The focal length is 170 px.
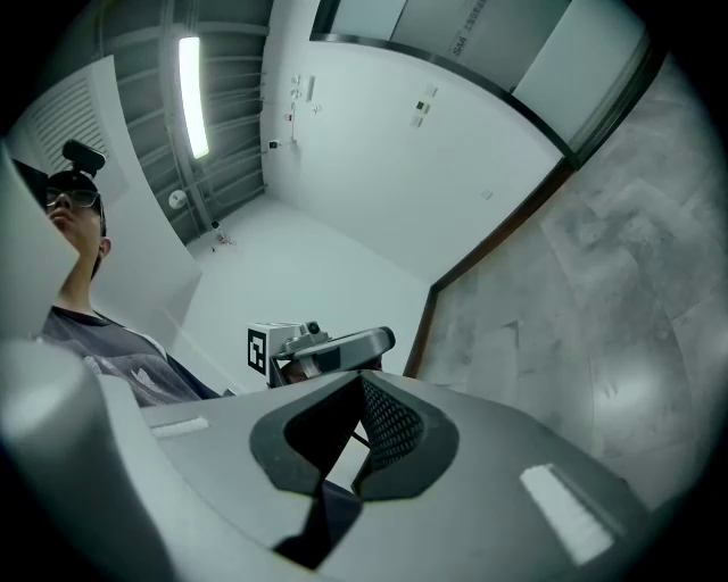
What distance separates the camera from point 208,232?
194.5cm

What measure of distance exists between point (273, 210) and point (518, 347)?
3.306 m

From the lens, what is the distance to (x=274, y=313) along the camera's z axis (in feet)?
5.687

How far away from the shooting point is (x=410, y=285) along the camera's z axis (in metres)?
2.441

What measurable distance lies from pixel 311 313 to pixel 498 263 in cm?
201.7

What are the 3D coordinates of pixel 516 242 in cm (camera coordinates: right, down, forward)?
(142.3, -41.5, 125.7)

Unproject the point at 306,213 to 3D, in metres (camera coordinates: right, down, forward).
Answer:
(-0.909, -1.199, 2.581)

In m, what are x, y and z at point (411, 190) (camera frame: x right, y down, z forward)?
(0.510, -1.029, 1.652)

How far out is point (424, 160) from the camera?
1370 mm

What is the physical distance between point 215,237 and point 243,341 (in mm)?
1603

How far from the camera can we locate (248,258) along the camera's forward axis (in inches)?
76.62

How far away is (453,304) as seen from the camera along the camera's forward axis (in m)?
1.896

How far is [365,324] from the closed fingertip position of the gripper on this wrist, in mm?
1899

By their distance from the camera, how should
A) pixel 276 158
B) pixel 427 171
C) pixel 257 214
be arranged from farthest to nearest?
pixel 257 214
pixel 276 158
pixel 427 171

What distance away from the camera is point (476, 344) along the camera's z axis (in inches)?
47.40

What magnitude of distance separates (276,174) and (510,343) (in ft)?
11.197

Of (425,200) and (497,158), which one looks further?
(425,200)

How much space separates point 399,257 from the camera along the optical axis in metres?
2.406

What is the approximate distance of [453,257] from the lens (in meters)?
1.990

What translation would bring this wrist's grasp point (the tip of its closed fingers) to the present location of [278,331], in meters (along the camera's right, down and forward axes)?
(-0.102, 0.003, 0.098)

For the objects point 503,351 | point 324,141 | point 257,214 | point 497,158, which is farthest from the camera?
point 257,214

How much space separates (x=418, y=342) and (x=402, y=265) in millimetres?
1118

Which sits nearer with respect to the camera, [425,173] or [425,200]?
[425,173]

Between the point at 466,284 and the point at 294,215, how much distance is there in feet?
8.656

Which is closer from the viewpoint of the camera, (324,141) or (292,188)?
(324,141)

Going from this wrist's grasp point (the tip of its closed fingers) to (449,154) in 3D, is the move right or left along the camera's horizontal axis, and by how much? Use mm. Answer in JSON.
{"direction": "right", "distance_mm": 785}

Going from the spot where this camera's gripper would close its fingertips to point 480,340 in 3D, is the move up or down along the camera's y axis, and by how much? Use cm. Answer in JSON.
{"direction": "down", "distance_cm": 36.9}
